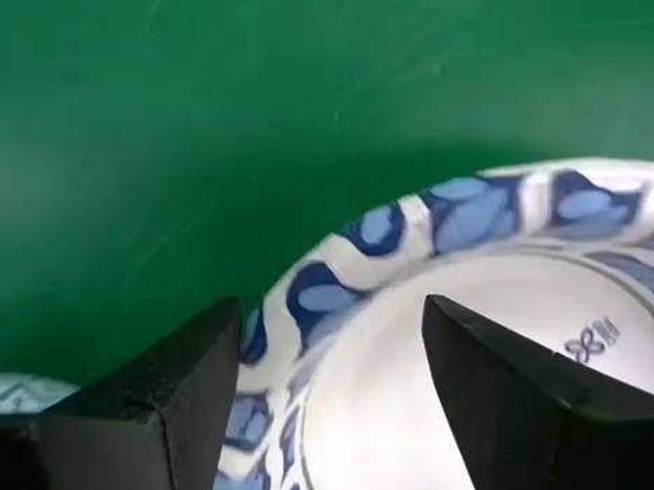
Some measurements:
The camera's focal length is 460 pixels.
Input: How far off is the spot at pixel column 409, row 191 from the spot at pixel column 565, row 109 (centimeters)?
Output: A string stretched from the spot at pixel column 565, row 109 to the spot at pixel column 409, row 191 would measure 5.3 centimetres.
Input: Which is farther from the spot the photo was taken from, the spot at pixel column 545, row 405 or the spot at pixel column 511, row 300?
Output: Of the spot at pixel column 545, row 405 and the spot at pixel column 511, row 300, the one farther from the camera is the spot at pixel column 511, row 300.
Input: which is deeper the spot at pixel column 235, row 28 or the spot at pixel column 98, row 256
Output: Given the spot at pixel column 235, row 28 and the spot at pixel column 98, row 256, the farther one from the lens is the spot at pixel column 98, row 256.
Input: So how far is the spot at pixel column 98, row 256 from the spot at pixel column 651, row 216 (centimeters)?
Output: Between the spot at pixel column 98, row 256 and the spot at pixel column 651, row 216, the distance is 16.4 centimetres.
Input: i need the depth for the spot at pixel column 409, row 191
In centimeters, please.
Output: From where the picture was taken, the spot at pixel column 409, row 191 is about 15.0 centimetres away.
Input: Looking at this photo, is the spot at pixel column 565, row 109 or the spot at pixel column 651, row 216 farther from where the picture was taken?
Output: Out of the spot at pixel column 565, row 109 and the spot at pixel column 651, row 216, the one further from the camera is the spot at pixel column 565, row 109.
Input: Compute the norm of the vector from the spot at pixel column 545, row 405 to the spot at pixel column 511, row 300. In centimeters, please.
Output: Going straight from the spot at pixel column 545, row 405 to the spot at pixel column 511, row 300 covers 7.3 centimetres.
